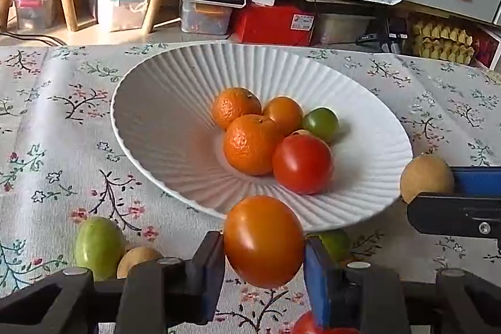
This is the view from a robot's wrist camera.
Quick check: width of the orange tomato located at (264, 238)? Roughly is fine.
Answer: Approx. 28 mm.
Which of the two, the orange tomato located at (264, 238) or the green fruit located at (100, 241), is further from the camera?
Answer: The green fruit.
